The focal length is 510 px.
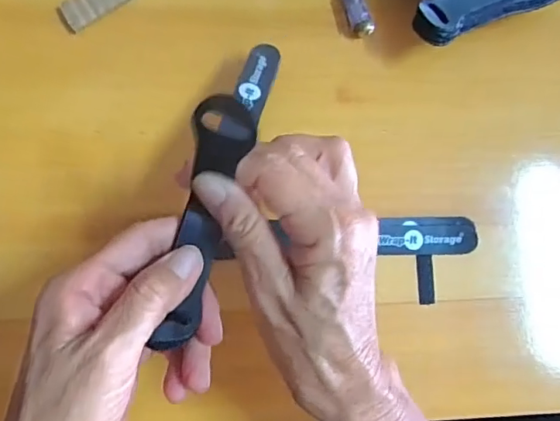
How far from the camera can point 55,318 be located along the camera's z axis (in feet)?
0.69

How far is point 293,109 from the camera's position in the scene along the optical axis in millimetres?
339

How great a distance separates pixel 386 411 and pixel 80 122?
0.26 m

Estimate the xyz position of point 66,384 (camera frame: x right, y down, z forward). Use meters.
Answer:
(-0.083, 0.068, 0.199)

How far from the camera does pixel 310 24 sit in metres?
0.35

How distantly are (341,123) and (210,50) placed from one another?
10.1 cm

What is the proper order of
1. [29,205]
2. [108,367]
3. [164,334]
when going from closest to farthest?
[108,367] → [164,334] → [29,205]

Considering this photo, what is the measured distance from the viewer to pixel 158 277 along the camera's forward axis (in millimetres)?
219

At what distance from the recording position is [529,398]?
34.9 centimetres

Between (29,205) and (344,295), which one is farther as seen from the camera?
(29,205)

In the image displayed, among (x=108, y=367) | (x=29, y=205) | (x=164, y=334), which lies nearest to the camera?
(x=108, y=367)

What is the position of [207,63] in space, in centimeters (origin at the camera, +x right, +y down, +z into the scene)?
(-4.9, -9.9, 34.1)

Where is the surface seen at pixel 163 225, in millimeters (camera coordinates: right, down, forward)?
(-56, 7, 244)

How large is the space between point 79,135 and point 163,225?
0.13 meters

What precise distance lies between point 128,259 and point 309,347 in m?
0.09

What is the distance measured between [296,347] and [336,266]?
0.129 feet

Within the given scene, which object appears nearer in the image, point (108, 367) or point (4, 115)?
point (108, 367)

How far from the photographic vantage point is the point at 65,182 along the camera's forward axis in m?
0.33

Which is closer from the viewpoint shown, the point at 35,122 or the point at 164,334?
the point at 164,334

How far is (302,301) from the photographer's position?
0.21m

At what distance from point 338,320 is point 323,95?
0.596 ft

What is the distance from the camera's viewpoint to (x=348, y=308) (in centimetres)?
21.7

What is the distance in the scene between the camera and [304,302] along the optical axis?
0.21 m
